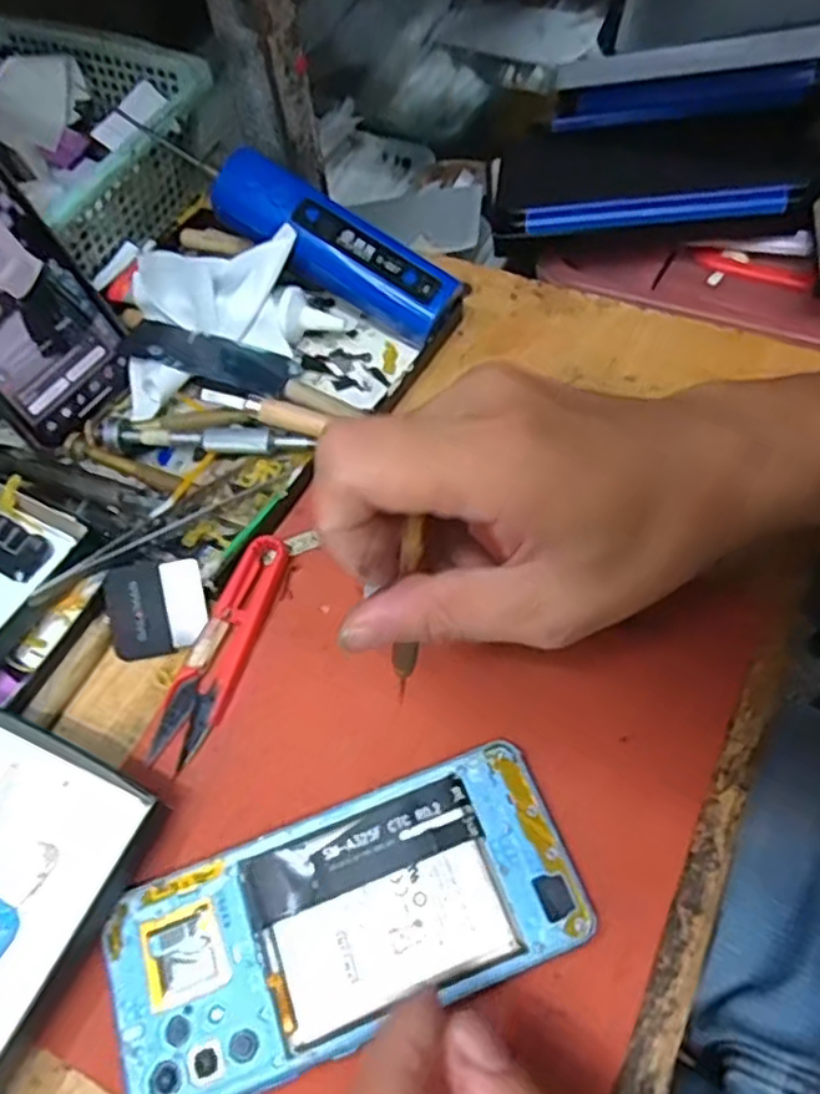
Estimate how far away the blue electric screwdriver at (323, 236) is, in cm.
39.8
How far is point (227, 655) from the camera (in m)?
0.322
